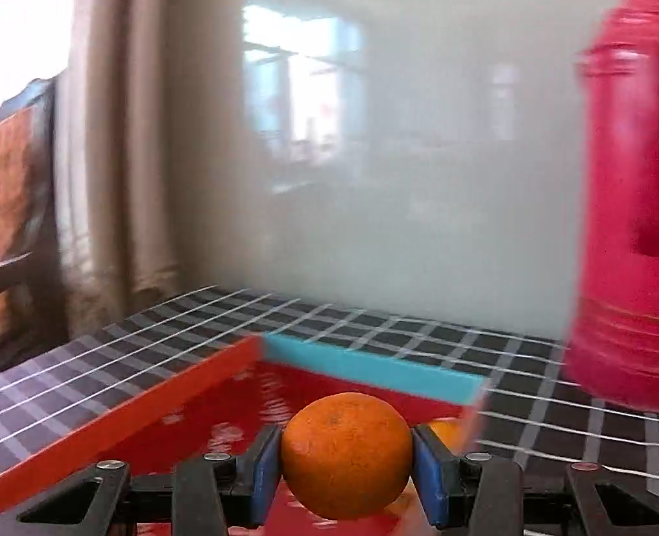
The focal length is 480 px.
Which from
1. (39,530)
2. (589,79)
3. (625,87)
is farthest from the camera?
(589,79)

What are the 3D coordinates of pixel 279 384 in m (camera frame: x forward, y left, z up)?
(0.342, 0.036, -0.083)

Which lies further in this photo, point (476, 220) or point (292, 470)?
point (476, 220)

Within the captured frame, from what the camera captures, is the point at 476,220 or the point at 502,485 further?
the point at 476,220

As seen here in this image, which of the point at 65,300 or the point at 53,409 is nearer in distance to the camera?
the point at 53,409

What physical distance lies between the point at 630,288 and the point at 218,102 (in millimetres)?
587

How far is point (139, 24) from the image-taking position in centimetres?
60.1

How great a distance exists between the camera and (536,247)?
1.574 ft

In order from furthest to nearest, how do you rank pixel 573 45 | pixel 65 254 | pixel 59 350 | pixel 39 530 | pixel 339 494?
pixel 65 254 → pixel 59 350 → pixel 573 45 → pixel 339 494 → pixel 39 530

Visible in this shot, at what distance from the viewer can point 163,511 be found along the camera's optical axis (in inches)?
3.21

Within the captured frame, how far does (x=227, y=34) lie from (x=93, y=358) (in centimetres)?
48.6

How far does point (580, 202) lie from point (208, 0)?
596mm

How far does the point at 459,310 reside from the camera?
1.761 feet

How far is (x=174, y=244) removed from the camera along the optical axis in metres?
0.77

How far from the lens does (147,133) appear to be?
64.5 centimetres

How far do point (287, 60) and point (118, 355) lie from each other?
16.54 inches

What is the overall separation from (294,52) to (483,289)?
0.38 m

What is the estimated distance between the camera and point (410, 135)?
1.750ft

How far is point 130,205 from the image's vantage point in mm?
657

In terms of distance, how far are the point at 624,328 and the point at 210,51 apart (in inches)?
25.45

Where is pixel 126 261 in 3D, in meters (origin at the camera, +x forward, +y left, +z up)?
(0.673, 0.299, 0.015)

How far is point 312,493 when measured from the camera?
0.351ft

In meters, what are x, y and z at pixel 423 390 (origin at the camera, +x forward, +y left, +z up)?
(0.283, -0.057, -0.074)
